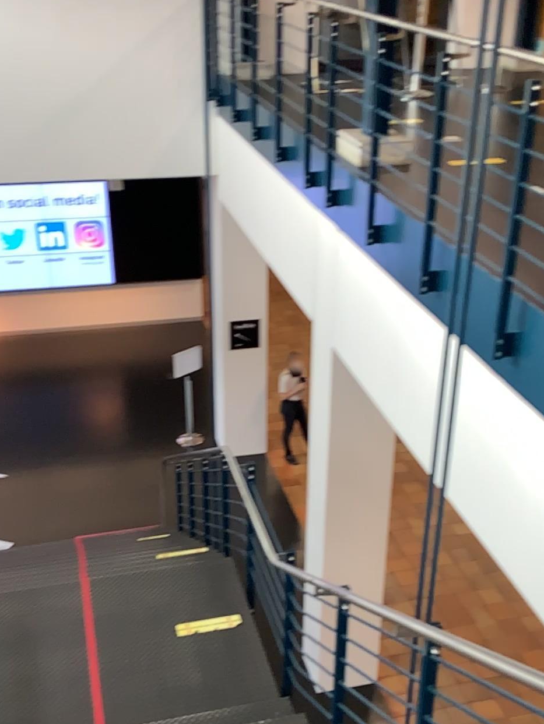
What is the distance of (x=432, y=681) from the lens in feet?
9.72

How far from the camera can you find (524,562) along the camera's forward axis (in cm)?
427

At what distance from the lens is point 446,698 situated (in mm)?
2870

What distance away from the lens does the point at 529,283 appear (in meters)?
3.86

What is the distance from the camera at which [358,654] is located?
376 cm

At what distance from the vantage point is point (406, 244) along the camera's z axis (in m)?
5.00

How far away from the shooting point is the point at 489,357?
4.20m

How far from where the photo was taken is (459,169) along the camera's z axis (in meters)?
4.35

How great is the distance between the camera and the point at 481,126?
13.3ft
